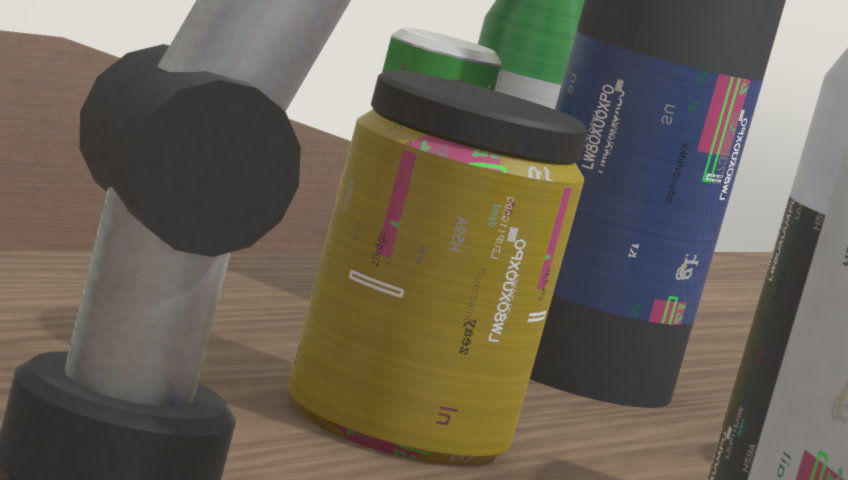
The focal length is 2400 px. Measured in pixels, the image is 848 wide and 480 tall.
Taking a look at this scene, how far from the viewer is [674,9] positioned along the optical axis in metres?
1.05

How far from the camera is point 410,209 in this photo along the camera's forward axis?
0.87 m

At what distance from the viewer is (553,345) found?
1076mm

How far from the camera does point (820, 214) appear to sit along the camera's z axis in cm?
67.4

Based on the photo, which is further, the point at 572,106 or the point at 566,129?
the point at 572,106

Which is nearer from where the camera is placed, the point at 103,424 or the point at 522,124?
the point at 103,424

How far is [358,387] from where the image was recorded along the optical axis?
0.89 m

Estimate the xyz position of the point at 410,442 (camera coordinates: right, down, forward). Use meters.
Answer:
(-0.005, 0.075, 0.885)

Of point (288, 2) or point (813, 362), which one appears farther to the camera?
point (288, 2)

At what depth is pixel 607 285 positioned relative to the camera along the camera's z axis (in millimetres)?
1067

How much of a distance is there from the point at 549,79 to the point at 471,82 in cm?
16.2

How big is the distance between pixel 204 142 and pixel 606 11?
0.39 m

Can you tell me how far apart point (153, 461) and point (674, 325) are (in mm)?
409

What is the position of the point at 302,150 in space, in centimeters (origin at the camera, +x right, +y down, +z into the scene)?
(-31.3, -23.1, 617.6)

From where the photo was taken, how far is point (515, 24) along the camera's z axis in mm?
1252

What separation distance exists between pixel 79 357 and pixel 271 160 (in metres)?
0.09

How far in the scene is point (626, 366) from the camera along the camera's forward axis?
1076 mm
